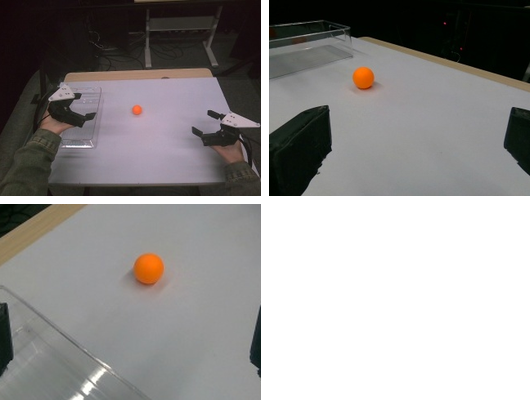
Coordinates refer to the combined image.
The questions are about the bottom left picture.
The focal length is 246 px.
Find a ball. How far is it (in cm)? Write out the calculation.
Position in the image: (149, 267)
Opposite edges: (149, 253), (149, 285)
Apparent size = 285 - 253 = 32 px
Actual size ≈ 4.2 cm
Depth = focal length * actual size / apparent size = 246 * 4.2 / 32 = 32.3 cm
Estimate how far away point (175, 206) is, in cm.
46.4
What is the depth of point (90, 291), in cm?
35.4
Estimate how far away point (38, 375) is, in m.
0.279
